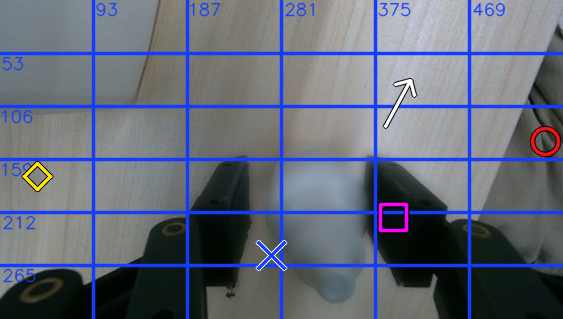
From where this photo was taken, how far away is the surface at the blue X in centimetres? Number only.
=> 14.2
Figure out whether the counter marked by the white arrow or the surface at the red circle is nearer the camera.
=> counter marked by the white arrow
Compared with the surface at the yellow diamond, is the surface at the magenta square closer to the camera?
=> Yes
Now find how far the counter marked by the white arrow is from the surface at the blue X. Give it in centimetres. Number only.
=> 10.4
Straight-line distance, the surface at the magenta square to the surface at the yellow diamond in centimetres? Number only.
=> 15.8
